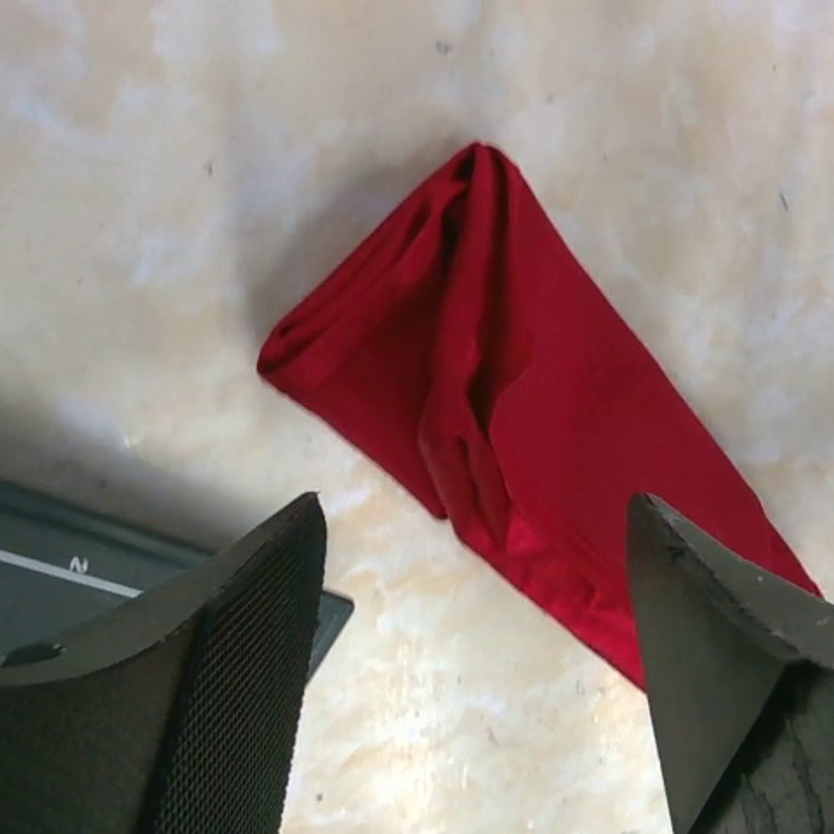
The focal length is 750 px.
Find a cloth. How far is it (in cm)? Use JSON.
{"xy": [461, 355], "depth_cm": 20.3}
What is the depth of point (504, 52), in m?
0.190
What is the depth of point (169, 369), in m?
0.181
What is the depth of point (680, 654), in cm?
11.0
